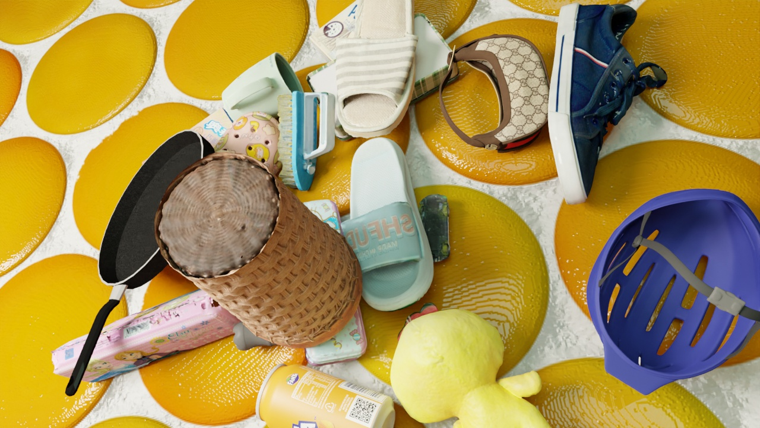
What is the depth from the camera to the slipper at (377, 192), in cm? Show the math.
Opposite edges: (364, 142), (405, 306)
True span across the view: about 21.2 cm
Span in pixels = sqrt((405 - 364)^2 + (306 - 142)^2) = 169 px
Focal length: about 540 px
Depth = focal length * true span / span in pixels = 540 * 21.2 / 169 = 67.7 cm
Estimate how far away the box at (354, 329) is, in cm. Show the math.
Opposite edges: (332, 201), (333, 363)
True span across the view: about 20.4 cm
Span in pixels = sqrt((333 - 332)^2 + (363 - 201)^2) = 162 px
Depth = focal length * true span / span in pixels = 540 * 20.4 / 162 = 68.0 cm
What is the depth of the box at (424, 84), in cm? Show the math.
Opposite edges: (312, 91), (433, 24)
True span across the view: about 20.3 cm
Span in pixels = sqrt((433 - 312)^2 + (91 - 24)^2) = 138 px
Depth = focal length * true span / span in pixels = 540 * 20.3 / 138 = 79.4 cm
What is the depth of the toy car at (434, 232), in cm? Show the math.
Opposite edges: (430, 194), (443, 260)
True span across the view: about 8.6 cm
Span in pixels = sqrt((443 - 430)^2 + (260 - 194)^2) = 67 px
Depth = focal length * true span / span in pixels = 540 * 8.6 / 67 = 69.3 cm
